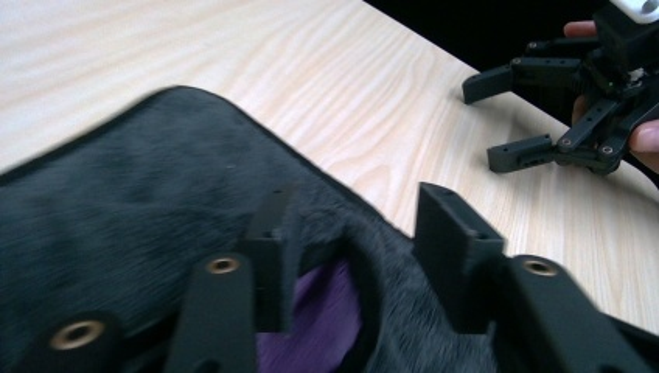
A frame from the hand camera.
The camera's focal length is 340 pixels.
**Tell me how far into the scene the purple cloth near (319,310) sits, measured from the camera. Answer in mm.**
I'd estimate 137mm.

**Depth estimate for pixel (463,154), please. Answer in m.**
Estimated at 0.260m.

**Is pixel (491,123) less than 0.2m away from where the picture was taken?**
no

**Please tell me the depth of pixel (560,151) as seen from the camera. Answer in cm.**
Roughly 22.5cm.

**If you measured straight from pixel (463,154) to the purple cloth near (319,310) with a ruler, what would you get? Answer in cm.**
Around 18.0cm.

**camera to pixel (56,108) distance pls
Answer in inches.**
Estimated at 6.6in.

